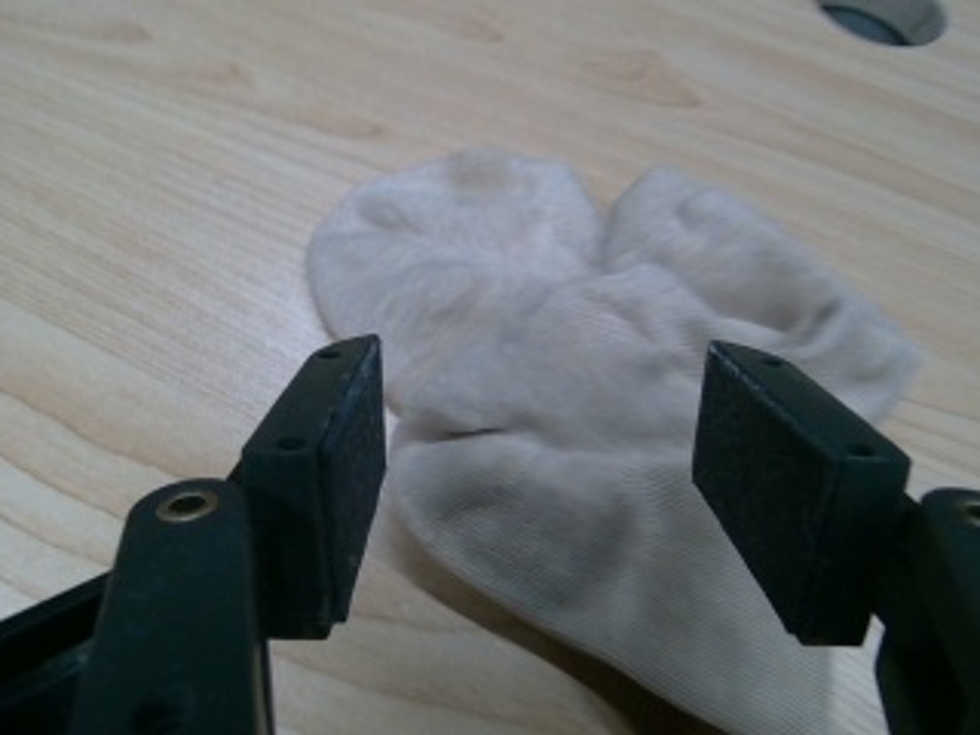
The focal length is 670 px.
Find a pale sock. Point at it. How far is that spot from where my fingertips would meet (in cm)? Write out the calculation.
Where the fingertips would meet: pixel (538, 406), depth ≈ 11.2 cm
Pale sock: pixel (571, 329), depth ≈ 12.6 cm
Forward = object depth - fingertip depth = 12.6 - 11.2 = 1.4 cm
Right of the fingertips ≈ 0.7 cm
Down from the fingertips ≈ -1.4 cm
Distance = √(forward² + right² + down²) = √(1.4² + 0.7² + (-1.4)²) = 2.1 cm
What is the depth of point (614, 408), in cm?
12.4
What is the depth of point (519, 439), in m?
0.125
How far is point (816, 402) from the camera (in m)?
0.081
